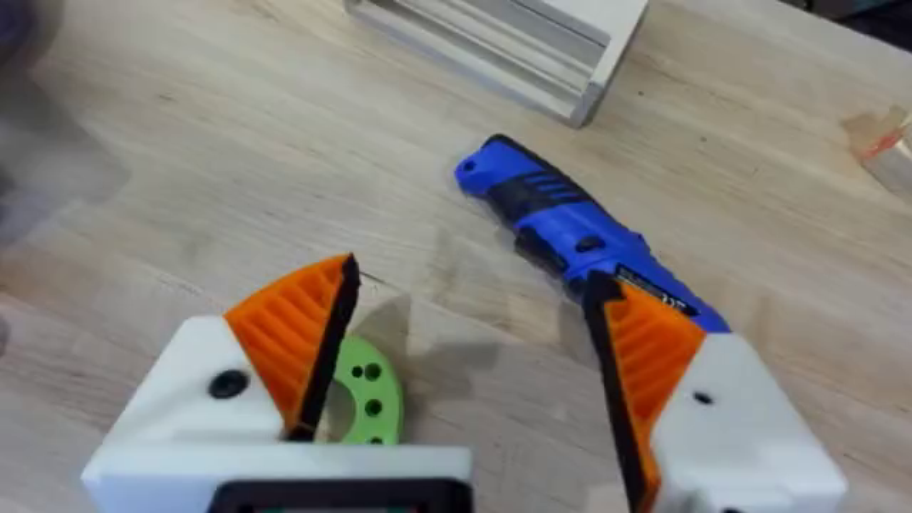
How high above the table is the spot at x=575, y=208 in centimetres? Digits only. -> 3.8
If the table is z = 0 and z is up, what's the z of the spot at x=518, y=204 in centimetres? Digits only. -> 3.0
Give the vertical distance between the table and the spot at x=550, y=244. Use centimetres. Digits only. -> 3.1
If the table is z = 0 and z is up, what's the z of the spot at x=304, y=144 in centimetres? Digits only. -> 0.0
